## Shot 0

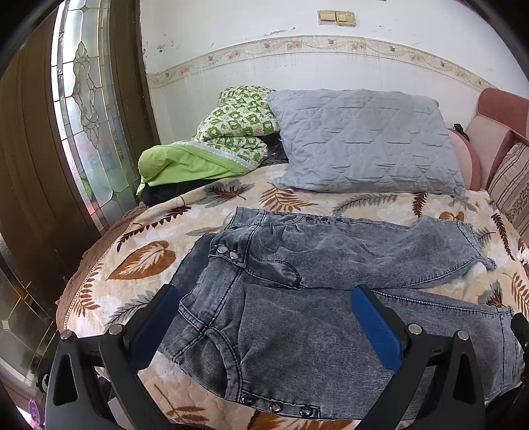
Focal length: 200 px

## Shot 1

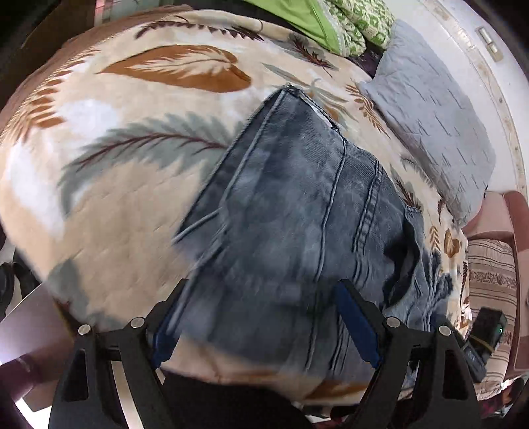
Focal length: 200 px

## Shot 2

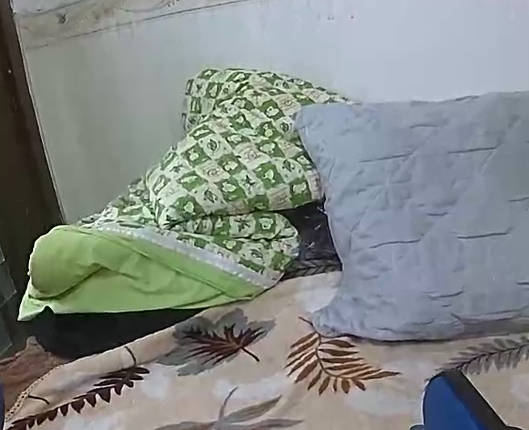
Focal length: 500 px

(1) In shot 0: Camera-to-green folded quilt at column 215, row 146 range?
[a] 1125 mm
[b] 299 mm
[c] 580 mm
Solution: c
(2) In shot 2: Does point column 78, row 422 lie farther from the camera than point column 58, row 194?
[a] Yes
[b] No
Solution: b
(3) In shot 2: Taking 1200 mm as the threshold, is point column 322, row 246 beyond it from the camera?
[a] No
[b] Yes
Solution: a
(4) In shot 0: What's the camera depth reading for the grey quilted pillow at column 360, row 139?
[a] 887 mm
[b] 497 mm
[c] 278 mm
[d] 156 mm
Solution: b
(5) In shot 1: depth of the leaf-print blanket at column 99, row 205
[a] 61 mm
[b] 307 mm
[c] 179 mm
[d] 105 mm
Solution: d
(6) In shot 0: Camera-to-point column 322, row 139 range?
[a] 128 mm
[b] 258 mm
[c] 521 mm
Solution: c
